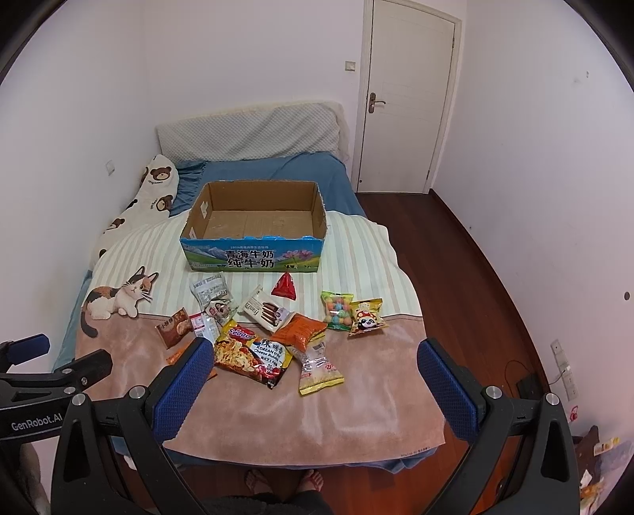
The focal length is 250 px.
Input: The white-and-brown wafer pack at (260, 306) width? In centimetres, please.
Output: Around 6.4 cm, I'd say.
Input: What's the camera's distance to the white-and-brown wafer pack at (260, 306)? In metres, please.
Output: It's about 0.529 m away.
